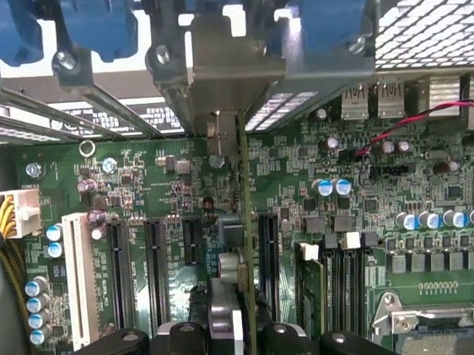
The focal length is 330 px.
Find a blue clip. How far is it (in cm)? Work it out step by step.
Position in the image: (99, 27)
Opposite edges: (66, 27), (137, 27)
Span in the image = 137 - 66 = 71 px
Actual span: about 1.3 cm
Distance from the camera = focal length * actual span / span in the image = 330 * 1.3 / 71 = 6.0 cm
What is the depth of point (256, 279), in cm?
18.2
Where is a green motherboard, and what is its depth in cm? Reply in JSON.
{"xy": [167, 204], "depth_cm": 18.2}
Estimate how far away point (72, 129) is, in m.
0.17
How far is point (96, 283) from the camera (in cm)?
18.4
